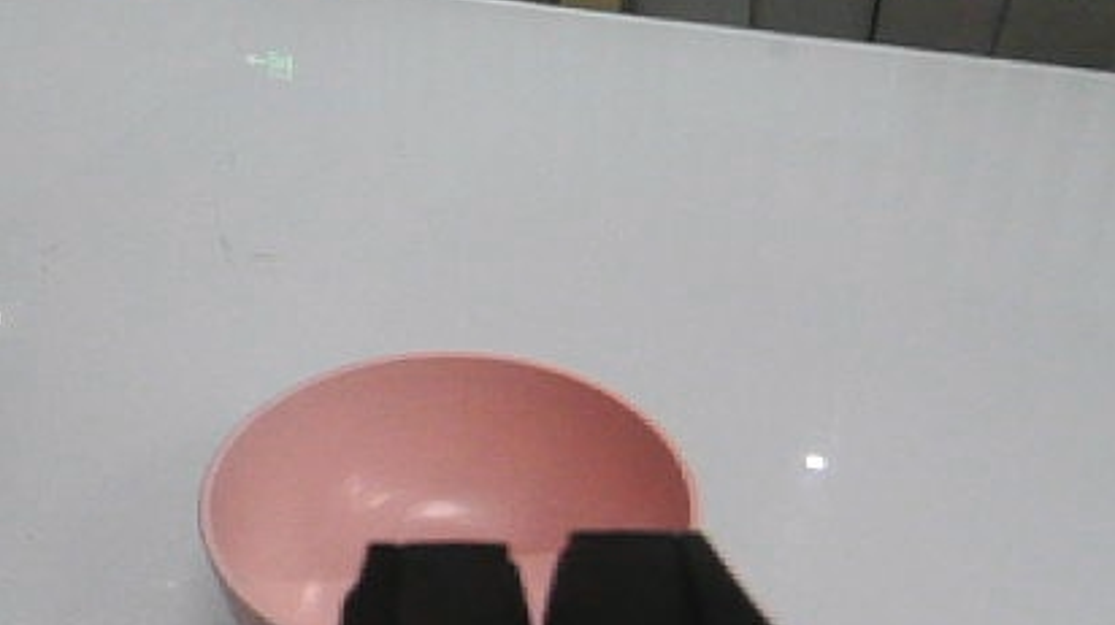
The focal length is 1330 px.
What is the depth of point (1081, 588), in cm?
42.5
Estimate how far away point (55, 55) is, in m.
0.788
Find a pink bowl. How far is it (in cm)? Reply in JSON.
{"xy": [410, 447], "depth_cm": 41.1}
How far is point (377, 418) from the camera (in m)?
0.408
